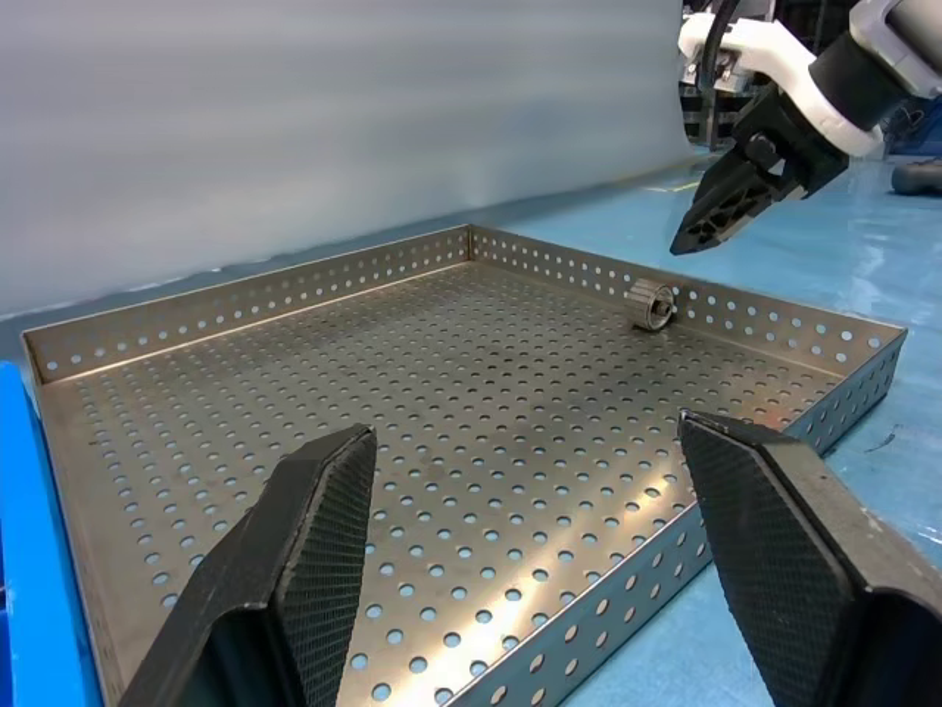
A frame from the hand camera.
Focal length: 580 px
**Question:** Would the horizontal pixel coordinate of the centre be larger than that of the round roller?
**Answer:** no

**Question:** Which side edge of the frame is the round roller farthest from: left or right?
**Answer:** left

